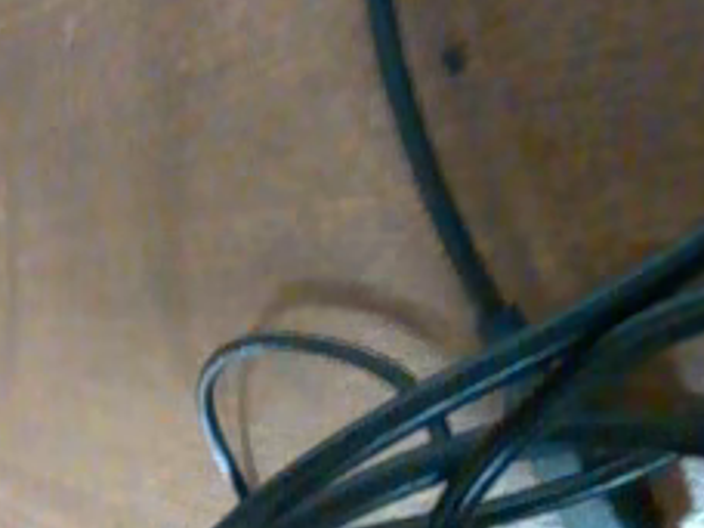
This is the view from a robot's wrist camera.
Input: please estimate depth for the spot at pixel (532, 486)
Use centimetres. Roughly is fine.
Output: About 13 cm from the camera.
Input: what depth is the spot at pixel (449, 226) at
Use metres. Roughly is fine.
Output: About 0.14 m from the camera.
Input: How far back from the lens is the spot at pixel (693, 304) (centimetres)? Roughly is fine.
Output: The depth is 9 cm.
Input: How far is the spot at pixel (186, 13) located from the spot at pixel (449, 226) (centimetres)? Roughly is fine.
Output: 8 cm or so.
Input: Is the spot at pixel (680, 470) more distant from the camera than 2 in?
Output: Yes.
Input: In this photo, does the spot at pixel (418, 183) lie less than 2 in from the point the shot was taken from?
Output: No.
